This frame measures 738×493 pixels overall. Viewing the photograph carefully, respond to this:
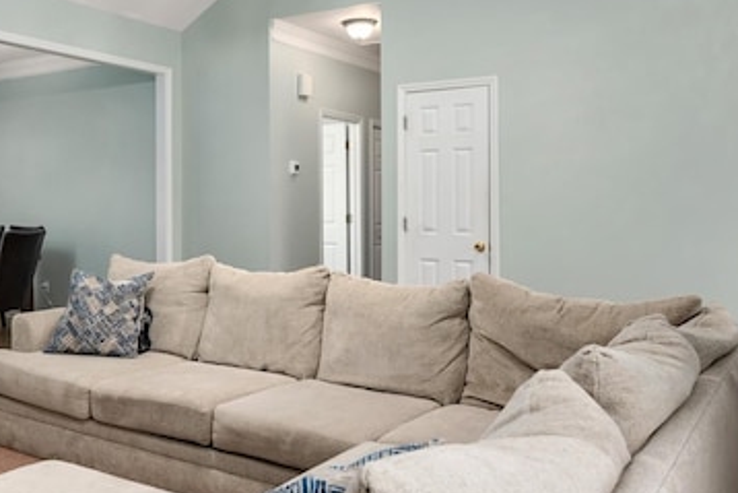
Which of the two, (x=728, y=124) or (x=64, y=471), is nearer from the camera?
(x=64, y=471)

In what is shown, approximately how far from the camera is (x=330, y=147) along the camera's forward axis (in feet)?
24.7

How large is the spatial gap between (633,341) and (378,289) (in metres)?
1.34

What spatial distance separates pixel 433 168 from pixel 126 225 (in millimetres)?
3104

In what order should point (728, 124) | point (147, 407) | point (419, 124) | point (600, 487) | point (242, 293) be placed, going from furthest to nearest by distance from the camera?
point (419, 124) → point (728, 124) → point (242, 293) → point (147, 407) → point (600, 487)

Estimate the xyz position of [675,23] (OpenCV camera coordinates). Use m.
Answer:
(1.67, -1.23, 4.50)

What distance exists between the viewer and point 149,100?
6.70 m

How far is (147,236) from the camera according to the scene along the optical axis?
6.69 m

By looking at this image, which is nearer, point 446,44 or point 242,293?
point 242,293

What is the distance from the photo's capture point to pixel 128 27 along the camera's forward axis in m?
5.59

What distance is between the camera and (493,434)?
1.21 meters

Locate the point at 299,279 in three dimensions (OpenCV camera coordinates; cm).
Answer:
(-31, 14, 329)

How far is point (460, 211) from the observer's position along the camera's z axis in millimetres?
5134

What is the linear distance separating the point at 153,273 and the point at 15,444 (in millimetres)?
1023

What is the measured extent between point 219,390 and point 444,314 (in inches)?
35.2

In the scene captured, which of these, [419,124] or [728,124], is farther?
[419,124]

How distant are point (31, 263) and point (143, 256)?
1.06 m

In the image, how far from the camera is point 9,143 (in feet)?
24.9

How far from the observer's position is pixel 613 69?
15.3 ft

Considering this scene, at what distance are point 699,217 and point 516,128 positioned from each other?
1.15 meters

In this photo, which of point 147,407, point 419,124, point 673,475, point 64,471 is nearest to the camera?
point 673,475

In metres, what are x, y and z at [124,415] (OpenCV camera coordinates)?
(-0.95, 0.66, 2.86)

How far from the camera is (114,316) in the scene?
136 inches
